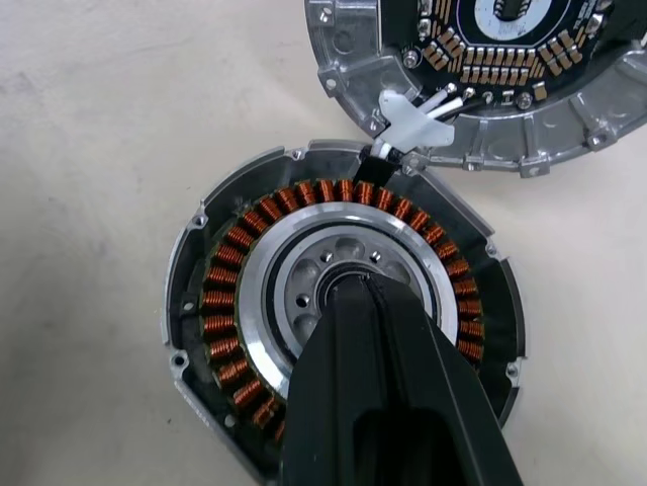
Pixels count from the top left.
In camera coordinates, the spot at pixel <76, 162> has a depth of 12.8 centimetres.
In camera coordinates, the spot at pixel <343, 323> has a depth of 7.2 centimetres.
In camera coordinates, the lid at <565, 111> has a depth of 10.3 centimetres.
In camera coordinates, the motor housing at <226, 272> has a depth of 10.2 centimetres.
